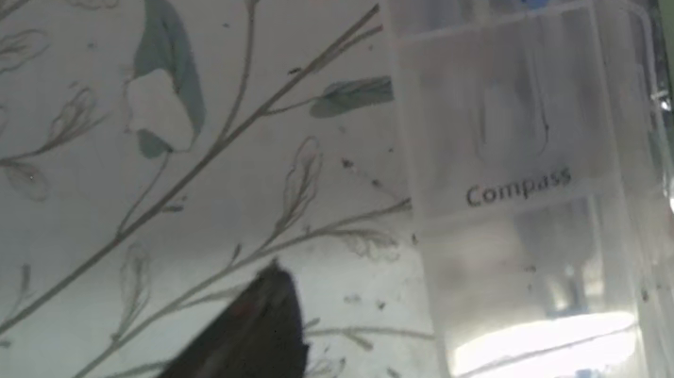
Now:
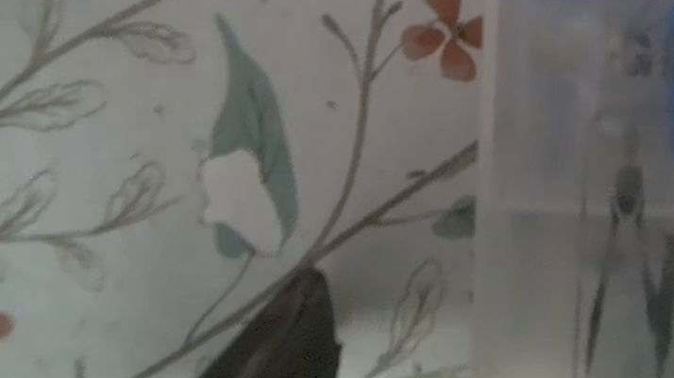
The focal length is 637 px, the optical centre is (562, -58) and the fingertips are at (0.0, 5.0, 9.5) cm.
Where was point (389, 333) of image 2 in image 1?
[283, 201]
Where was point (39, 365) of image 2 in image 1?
out of view
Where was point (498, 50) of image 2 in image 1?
out of view
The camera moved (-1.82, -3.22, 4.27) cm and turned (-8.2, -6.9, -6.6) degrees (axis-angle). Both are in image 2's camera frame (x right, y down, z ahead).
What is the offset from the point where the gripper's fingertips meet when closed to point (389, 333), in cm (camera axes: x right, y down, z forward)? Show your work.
Match in image 1: (283, 201)
Lens distortion: small
With the camera's turn undone = (283, 201) rotated by (8.2, 6.9, 6.6) degrees = (359, 65)
Parallax in y = 65 - 333 = -268 px
Pixels from centre = 65 - (-58) = 123 px
Depth = (focal length · move down - pixels from centre · move ahead) / parallax = (637 · (-3.22) - 123 · 4.27) / (-268) = (-2051.14 - 525.21) / (-268) = -2576.35 / (-268) = 9.6 cm
Right of the camera ≈ -2.6 cm
Down from the camera ≈ 5.6 cm
Offset = (right, down, depth) - fingertips = (-2.6, 5.6, 9.6) - (0.0, 5.0, 9.5) = (-2.6, 0.6, 0.1) cm
Between the fingers? maybe
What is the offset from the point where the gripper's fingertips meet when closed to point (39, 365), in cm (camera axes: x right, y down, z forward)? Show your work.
Match in image 1: out of view, so can't triangulate
Estimated depth ≈ 9.7 cm
Right of the camera ≈ -8.0 cm
Down from the camera ≈ 6.1 cm
Offset = (right, down, depth) - fingertips = (-8.0, 6.1, 9.7) - (0.0, 5.0, 9.5) = (-8.0, 1.1, 0.2) cm
Between the fingers? no
